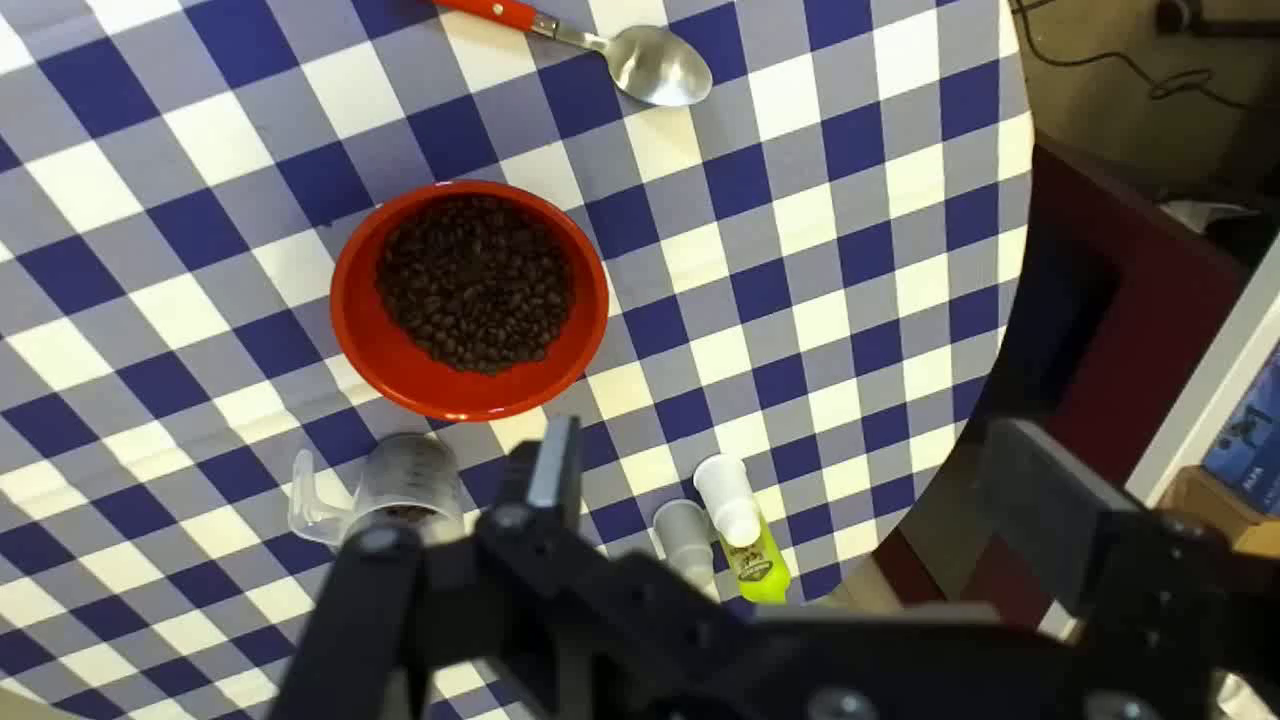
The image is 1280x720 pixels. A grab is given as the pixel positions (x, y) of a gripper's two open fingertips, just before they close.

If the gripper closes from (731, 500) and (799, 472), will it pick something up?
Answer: No

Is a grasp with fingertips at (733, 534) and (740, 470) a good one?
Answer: Yes

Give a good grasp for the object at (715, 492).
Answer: [[696, 515], [764, 488]]

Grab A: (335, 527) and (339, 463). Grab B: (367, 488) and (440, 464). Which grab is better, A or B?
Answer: A

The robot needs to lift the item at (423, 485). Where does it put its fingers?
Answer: [[336, 469], [377, 513]]

